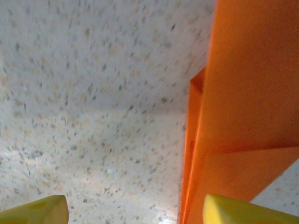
Gripper pointing at the plane located at [249, 99] with under 0.04 m of offset from its axis?
no

Distance from the jaw tips to the plane located at [249, 99] along the approach axis? (Unit: m) Digits only.
0.062

